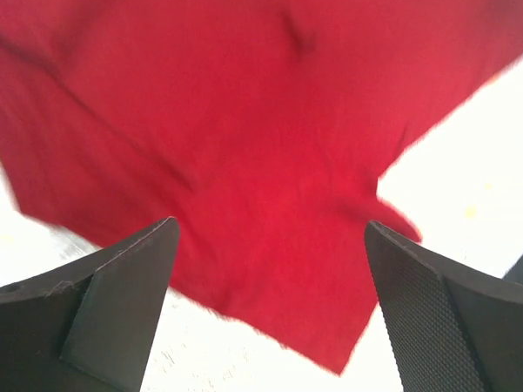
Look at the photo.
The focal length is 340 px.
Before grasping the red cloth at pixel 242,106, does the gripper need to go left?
yes
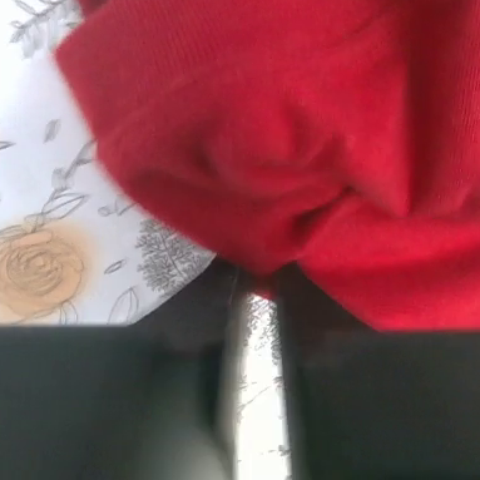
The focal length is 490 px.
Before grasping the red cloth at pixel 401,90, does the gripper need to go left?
no
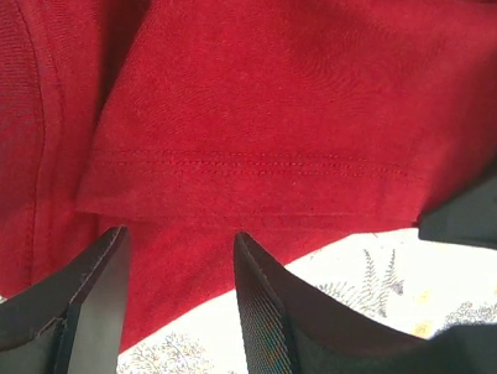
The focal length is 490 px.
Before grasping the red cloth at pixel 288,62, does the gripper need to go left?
no
